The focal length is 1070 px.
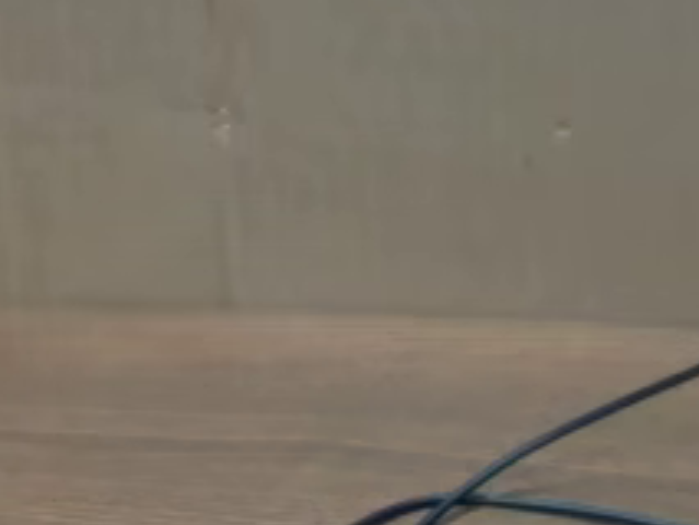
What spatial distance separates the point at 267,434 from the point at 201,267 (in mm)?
173

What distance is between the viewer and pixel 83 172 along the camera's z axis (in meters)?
0.65

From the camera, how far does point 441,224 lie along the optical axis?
2.047 ft

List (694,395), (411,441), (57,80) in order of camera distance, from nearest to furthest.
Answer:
1. (411,441)
2. (694,395)
3. (57,80)

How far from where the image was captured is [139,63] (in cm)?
61.9

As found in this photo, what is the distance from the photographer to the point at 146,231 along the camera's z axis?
2.143 feet

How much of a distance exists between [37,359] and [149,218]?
0.366ft

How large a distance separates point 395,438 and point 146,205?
236 millimetres

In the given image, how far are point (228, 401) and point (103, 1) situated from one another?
24.2 centimetres

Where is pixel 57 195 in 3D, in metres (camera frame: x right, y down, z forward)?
(-0.180, -0.041, 0.653)

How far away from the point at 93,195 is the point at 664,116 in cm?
33.3

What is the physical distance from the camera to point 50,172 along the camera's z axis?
64.9cm

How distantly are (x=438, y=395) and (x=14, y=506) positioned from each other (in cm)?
21.5

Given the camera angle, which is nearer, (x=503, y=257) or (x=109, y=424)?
(x=109, y=424)

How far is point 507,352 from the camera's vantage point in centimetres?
59.1

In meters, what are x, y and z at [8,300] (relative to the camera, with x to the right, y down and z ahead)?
(-0.221, 0.025, 0.680)

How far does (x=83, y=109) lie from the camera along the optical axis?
63.3 centimetres

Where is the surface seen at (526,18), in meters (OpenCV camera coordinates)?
(0.093, -0.128, 0.580)

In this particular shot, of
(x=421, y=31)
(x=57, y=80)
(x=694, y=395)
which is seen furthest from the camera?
(x=57, y=80)

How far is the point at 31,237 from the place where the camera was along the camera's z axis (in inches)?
26.19

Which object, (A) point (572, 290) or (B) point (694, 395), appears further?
(A) point (572, 290)

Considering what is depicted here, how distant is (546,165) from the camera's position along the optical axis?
604 mm
